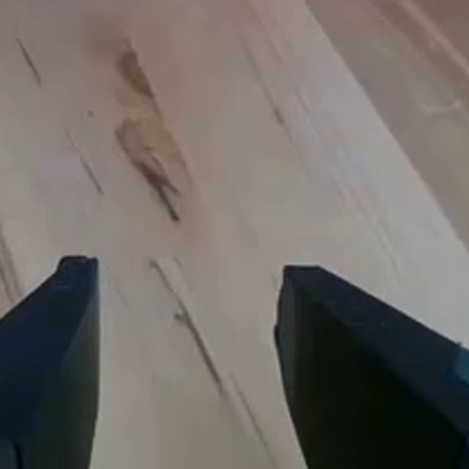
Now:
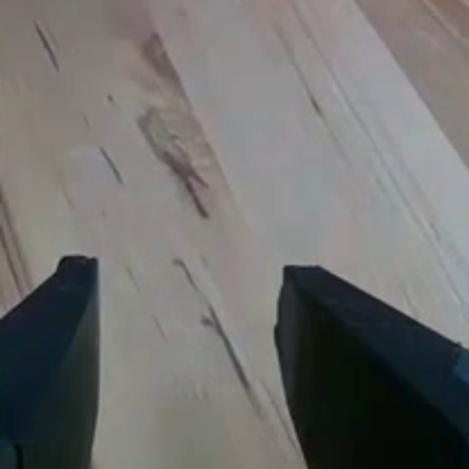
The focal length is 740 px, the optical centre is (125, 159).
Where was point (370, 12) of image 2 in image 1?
[328, 26]
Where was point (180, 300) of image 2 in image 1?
[154, 298]
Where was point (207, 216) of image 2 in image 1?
[178, 221]
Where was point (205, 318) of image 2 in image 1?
[177, 316]
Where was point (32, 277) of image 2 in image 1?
[21, 282]
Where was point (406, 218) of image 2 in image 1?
[359, 218]
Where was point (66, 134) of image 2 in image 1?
[49, 147]
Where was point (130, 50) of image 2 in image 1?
[108, 68]
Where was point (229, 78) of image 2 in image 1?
[199, 91]
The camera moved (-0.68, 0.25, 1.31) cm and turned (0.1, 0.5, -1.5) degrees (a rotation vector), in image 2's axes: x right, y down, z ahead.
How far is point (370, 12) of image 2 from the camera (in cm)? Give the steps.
Same point in image 1: (328, 26)
Lens distortion: small
Corrected for the turn = (328, 26) rotated by (-0.1, -0.5, 1.5) degrees = (324, 33)
Shift in x = 324 - 370 = -46 px
Pixels from centre = 324 - 125 = 199 px
Depth = (focal length * move right - pixels from centre * move ahead) / shift = (740 * (-0.68) - 199 * 1.31) / (-46) = (-503.2 - 260.69) / (-46) = -763.89 / (-46) = 16.6 cm
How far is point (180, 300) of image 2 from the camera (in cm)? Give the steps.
Same point in image 1: (154, 298)
Lens distortion: small
Corrected for the turn = (154, 298) rotated by (-0.1, -0.5, 1.5) degrees = (144, 300)
Shift in x = 144 - 180 = -36 px
Pixels from centre = 144 - 125 = 19 px
Depth = (focal length * move right - pixels from centre * move ahead) / shift = (740 * (-0.68) - 19 * 1.31) / (-36) = (-503.2 - 24.89) / (-36) = -528.09 / (-36) = 14.7 cm
